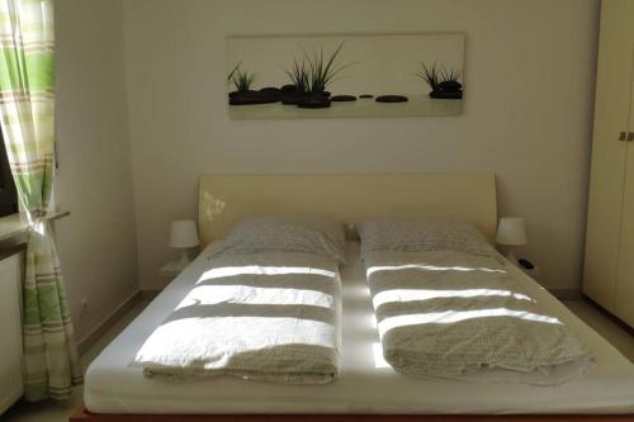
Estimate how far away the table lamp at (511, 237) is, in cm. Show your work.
Opposite edges: (514, 216), (514, 263)
True span ≈ 29.0 cm
Span in the image = 263 - 216 = 47 px
Focal length ≈ 520 px
Depth = focal length · true span / span in the image = 520 · 29.0 / 47 = 320.9 cm
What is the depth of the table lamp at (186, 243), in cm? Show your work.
Opposite edges: (184, 219), (184, 263)
True span ≈ 28.3 cm
Span in the image = 263 - 219 = 44 px
Depth = focal length · true span / span in the image = 520 · 28.3 / 44 = 334.5 cm
